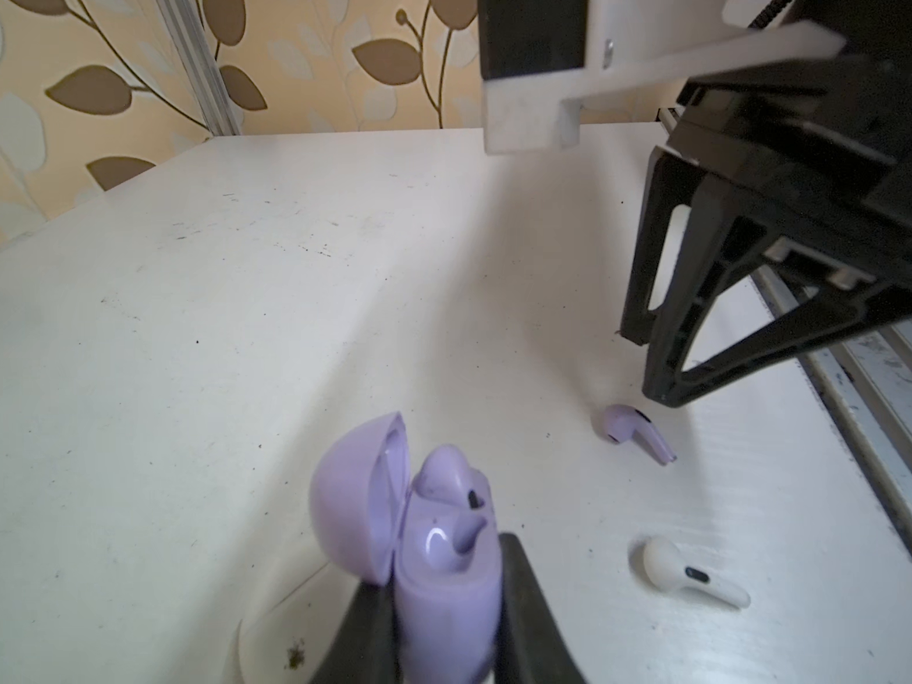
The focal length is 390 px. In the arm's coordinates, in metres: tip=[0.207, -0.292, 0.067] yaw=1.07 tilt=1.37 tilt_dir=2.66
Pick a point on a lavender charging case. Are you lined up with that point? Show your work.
Lavender charging case: pixel (393, 527)
Going straight down, the gripper lands at: (449, 554)
Error right in the image ≈ -0.010 m
Error up in the image ≈ -0.001 m
Image right, in the arm's axes = (cos(yaw), sin(yaw)) = (cos(1.07), sin(1.07)) = (0.480, 0.877)
Image up, in the arm's axes = (-sin(yaw), cos(yaw)) = (-0.877, 0.480)
Move = error right × image right + error up × image up = -0.010 × (0.480, 0.877) + (-0.001) × (-0.877, 0.480) = (-0.004, -0.009) m
Goal = tip + move = (0.207, -0.292) + (-0.004, -0.009) = (0.203, -0.301) m
Length of the move = √((-0.004)² + (-0.009)²) = 0.010 m
Lined up (within 0.02 m)? 0.010 < 0.02, so yes
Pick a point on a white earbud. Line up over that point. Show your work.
White earbud: pixel (673, 576)
Going straight down, the gripper lands at: (449, 554)
Error right in the image ≈ 0.071 m
Error up in the image ≈ 0.012 m (as if seen from straight overhead; perspective puts the point's pixel below the landing spot)
Image right, in the arm's axes = (cos(yaw), sin(yaw)) = (cos(1.07), sin(1.07)) = (0.480, 0.877)
Image up, in the arm's axes = (-sin(yaw), cos(yaw)) = (-0.877, 0.480)
Move = error right × image right + error up × image up = 0.071 × (0.480, 0.877) + 0.012 × (-0.877, 0.480) = (0.024, 0.068) m
Goal = tip + move = (0.207, -0.292) + (0.024, 0.068) = (0.231, -0.224) m
Length of the move = √(0.024² + 0.068²) = 0.072 m
Lined up already (within 0.02 m)? 0.072 ≥ 0.02, so no
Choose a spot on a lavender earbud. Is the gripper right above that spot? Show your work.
Lavender earbud: pixel (626, 423)
Going straight down, the gripper lands at: (449, 554)
Error right in the image ≈ 0.074 m
Error up in the image ≈ 0.068 m
Image right, in the arm's axes = (cos(yaw), sin(yaw)) = (cos(1.07), sin(1.07)) = (0.480, 0.877)
Image up, in the arm's axes = (-sin(yaw), cos(yaw)) = (-0.877, 0.480)
Move = error right × image right + error up × image up = 0.074 × (0.480, 0.877) + 0.068 × (-0.877, 0.480) = (-0.024, 0.098) m
Goal = tip + move = (0.207, -0.292) + (-0.024, 0.098) = (0.183, -0.194) m
Length of the move = √((-0.024)² + 0.098²) = 0.101 m
Lined up (within 0.02 m)? 0.101 ≥ 0.02, so no
